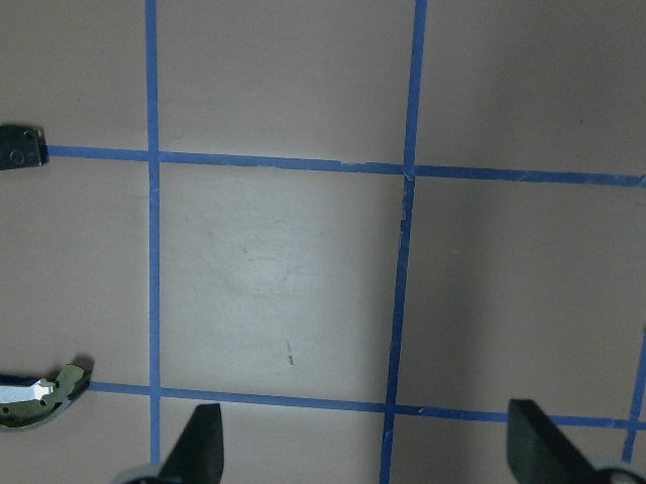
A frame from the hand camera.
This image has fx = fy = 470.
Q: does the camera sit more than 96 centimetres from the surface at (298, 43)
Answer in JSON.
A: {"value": false}
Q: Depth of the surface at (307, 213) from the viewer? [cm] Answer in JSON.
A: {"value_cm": 44.5}
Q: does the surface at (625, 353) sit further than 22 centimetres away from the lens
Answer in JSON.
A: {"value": true}
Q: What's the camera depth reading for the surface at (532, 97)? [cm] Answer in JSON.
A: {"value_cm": 41.8}
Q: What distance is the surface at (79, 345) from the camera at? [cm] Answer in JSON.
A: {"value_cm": 47.9}
